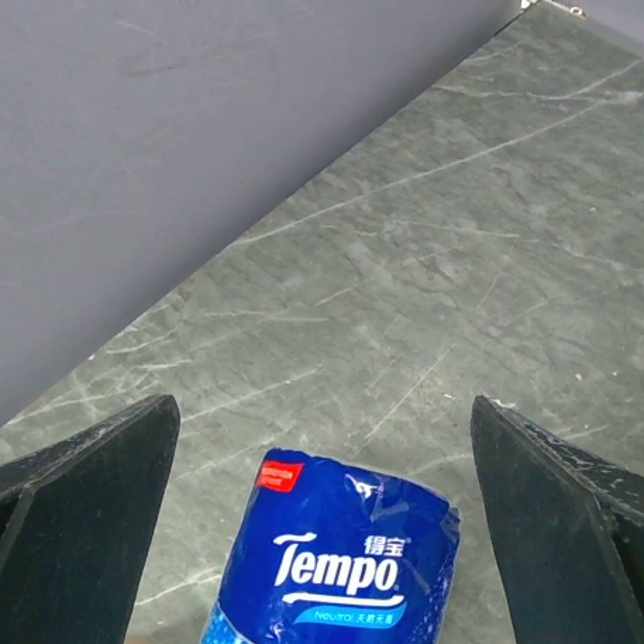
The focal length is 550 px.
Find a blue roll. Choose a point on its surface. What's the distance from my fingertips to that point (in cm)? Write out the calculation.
Where the fingertips would meet: pixel (348, 411), depth ~ 14.9 cm
Blue roll: pixel (337, 578), depth ~ 23.0 cm
Forward = object depth - fingertip depth = 23.0 - 14.9 = 8.1 cm
Right of the fingertips ~ -0.4 cm
Down from the fingertips ~ 8.0 cm
Straight-line distance = sqrt(forward**2 + right**2 + down**2) = sqrt(8.1**2 + (-0.4)**2 + 8.0**2) = 11.4 cm
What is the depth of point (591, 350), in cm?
36.6
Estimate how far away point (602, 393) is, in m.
0.353
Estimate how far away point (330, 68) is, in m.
0.426
